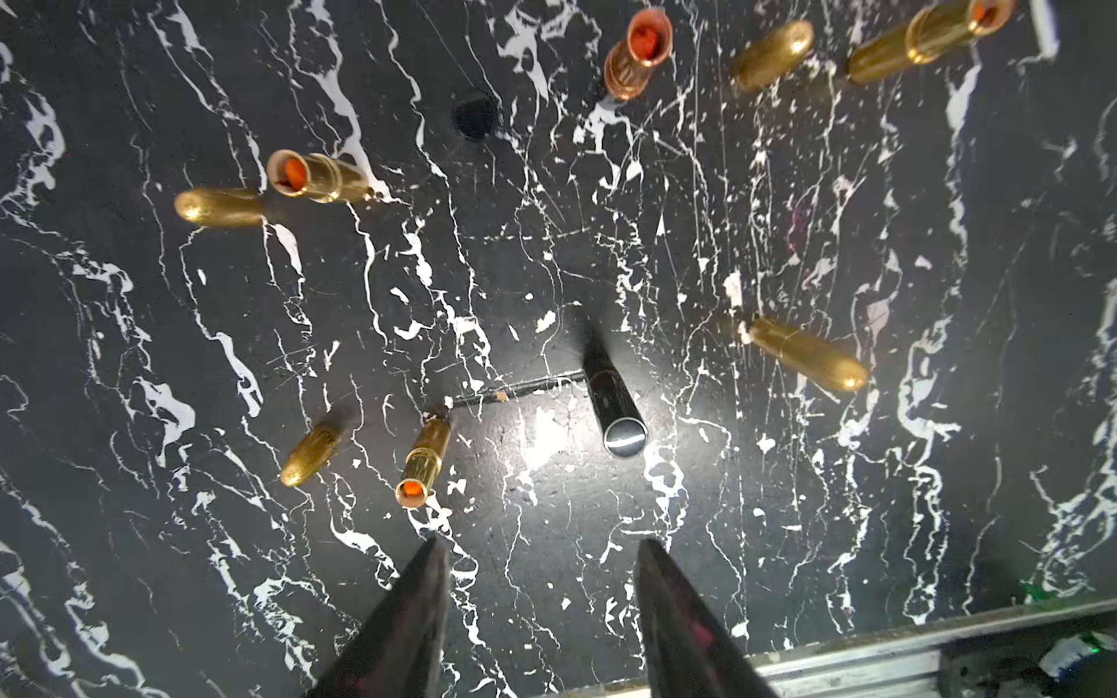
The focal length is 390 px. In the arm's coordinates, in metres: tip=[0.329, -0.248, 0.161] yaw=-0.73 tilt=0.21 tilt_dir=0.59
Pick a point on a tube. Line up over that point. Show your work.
Tube: at (428, 452)
Where the gripper would land: (533, 360)
Error right in the image ≈ -0.059 m
Error up in the image ≈ -0.038 m
Image right, in the arm's axes = (cos(yaw), sin(yaw)) = (cos(-0.73), sin(-0.73)) = (0.745, -0.667)
Image up, in the arm's axes = (-sin(yaw), cos(yaw)) = (0.667, 0.745)
Move = error right × image right + error up × image up = -0.059 × (0.745, -0.667) + (-0.038) × (0.667, 0.745) = (-0.069, 0.011) m
Target = tip + move = (0.329, -0.248) + (-0.069, 0.011) = (0.260, -0.237) m
Distance to move = √((-0.069)² + 0.011²) = 0.070 m
Lined up before moving (within 0.02 m)? 0.070 ≥ 0.02, so no
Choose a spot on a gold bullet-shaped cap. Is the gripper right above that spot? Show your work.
Gold bullet-shaped cap: at (207, 207)
Where the gripper would land: (533, 360)
Error right in the image ≈ -0.150 m
Error up in the image ≈ 0.082 m
Image right, in the arm's axes = (cos(yaw), sin(yaw)) = (cos(-0.73), sin(-0.73)) = (0.745, -0.667)
Image up, in the arm's axes = (-sin(yaw), cos(yaw)) = (0.667, 0.745)
Move = error right × image right + error up × image up = -0.150 × (0.745, -0.667) + 0.082 × (0.667, 0.745) = (-0.057, 0.161) m
Target = tip + move = (0.329, -0.248) + (-0.057, 0.161) = (0.272, -0.087) m
Distance to move = √((-0.057)² + 0.161²) = 0.171 m
Lined up (within 0.02 m)? 0.171 ≥ 0.02, so no
